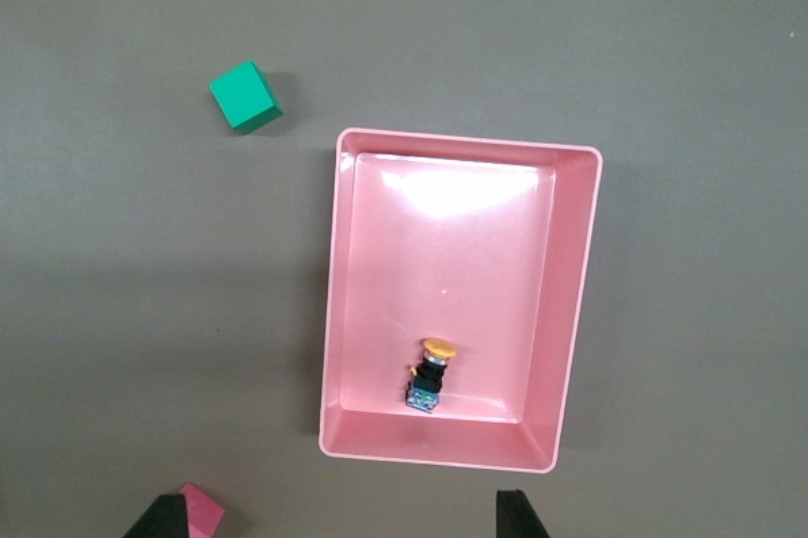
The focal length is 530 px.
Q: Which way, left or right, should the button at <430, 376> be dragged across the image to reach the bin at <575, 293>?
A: Right
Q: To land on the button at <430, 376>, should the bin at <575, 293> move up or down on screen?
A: Down
